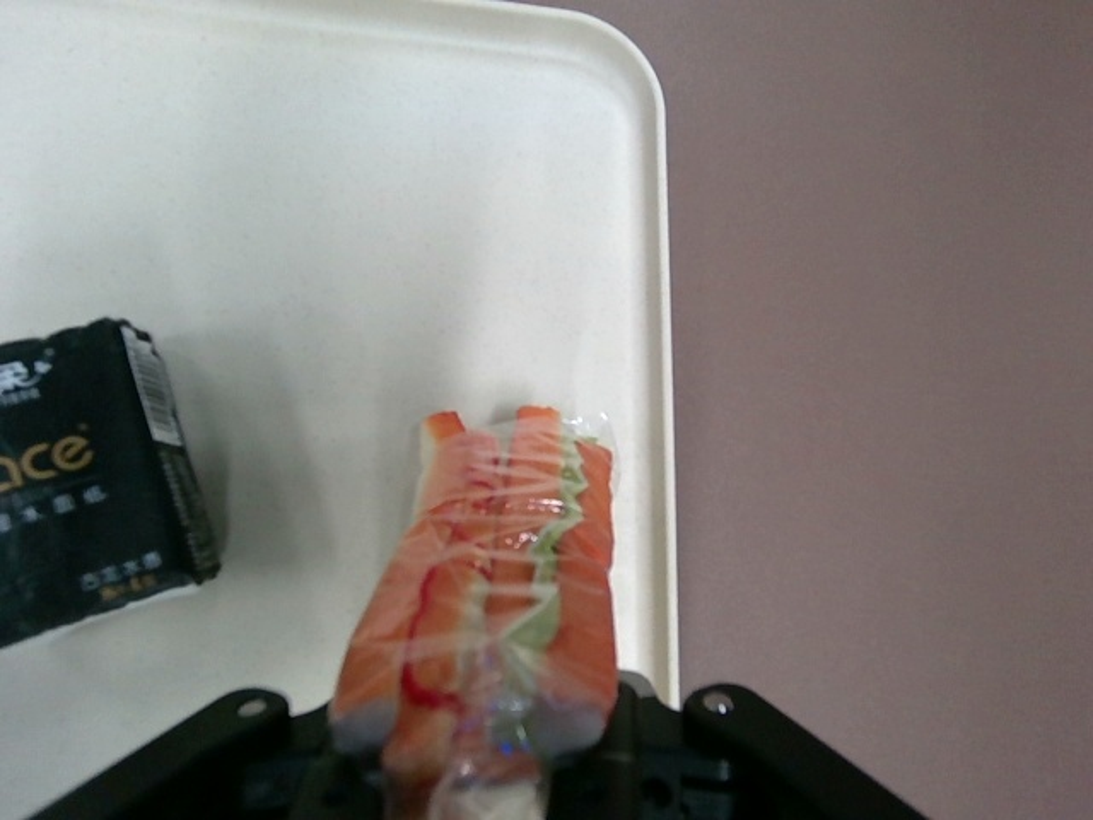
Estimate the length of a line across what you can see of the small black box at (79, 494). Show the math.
Real size ≈ 7.1 cm
Endpoints: (33, 339), (114, 611)
Apparent size = sqrt((114 - 33)^2 + (611 - 339)^2) = 284 px
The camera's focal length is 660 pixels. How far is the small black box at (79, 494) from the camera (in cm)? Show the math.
Depth = focal length * real size / apparent size = 660 * 7.1 / 284 = 16.5 cm
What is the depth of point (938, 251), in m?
0.255
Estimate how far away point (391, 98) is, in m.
0.219
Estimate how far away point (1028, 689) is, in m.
0.240
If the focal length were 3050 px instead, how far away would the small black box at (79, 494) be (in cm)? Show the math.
Depth = focal length * real size / apparent size = 3050 * 7.1 / 284 = 76.2 cm
